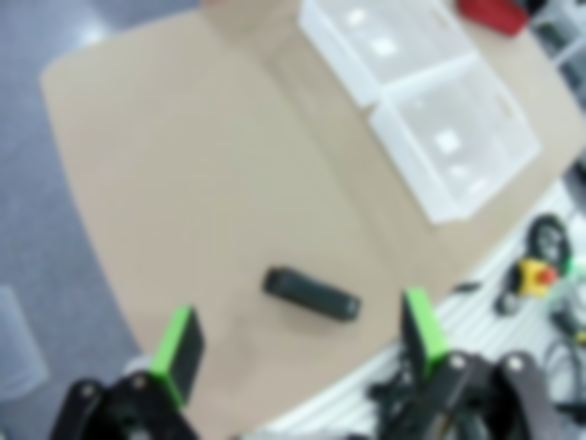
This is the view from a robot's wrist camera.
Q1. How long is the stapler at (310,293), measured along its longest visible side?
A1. ~12.0cm

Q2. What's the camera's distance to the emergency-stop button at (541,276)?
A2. ~61.3cm

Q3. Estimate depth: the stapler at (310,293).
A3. ~41.1cm

